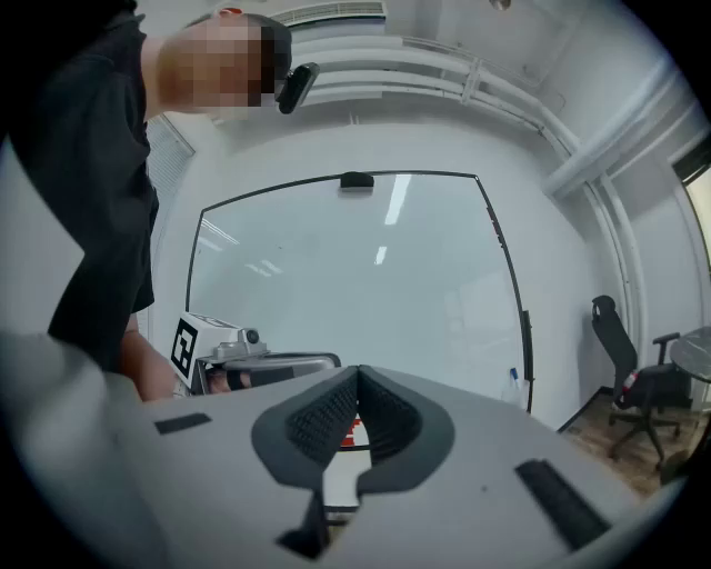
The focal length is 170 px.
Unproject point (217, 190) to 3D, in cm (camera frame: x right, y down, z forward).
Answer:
(-72.4, -47.9, 65.0)

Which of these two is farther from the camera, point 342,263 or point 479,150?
point 479,150

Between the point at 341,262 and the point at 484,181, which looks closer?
the point at 341,262

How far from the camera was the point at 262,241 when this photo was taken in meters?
0.52

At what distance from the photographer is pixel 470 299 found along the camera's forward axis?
46.5cm

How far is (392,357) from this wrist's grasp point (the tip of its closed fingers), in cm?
37.5

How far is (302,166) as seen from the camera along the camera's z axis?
0.85 metres

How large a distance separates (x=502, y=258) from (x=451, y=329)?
336mm

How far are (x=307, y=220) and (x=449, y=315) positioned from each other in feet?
1.76

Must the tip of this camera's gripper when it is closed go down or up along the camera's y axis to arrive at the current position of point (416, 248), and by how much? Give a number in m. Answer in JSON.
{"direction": "up", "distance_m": 0.162}

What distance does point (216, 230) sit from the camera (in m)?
0.54

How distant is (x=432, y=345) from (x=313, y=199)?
60.6cm

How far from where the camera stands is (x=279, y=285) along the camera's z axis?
0.48 meters

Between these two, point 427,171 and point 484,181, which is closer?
point 427,171

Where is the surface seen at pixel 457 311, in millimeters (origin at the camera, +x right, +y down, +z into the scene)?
(299, 85, 458)

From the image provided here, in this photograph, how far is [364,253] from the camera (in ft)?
1.63

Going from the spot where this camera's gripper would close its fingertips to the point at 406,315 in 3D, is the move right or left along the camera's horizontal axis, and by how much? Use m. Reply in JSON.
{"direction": "right", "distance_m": 0.143}

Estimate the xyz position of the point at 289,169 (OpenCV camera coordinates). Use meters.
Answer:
(-0.404, -0.674, 0.842)

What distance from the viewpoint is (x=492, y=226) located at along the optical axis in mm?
516

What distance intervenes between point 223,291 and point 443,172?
3.101ft

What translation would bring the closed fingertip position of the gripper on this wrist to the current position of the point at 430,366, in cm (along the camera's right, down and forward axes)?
(21.3, 18.2, 32.0)

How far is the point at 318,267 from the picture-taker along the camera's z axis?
1.614 feet

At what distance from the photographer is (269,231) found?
20.60 inches

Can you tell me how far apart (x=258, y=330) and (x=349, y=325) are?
27.9 centimetres

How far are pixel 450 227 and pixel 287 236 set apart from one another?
549 millimetres
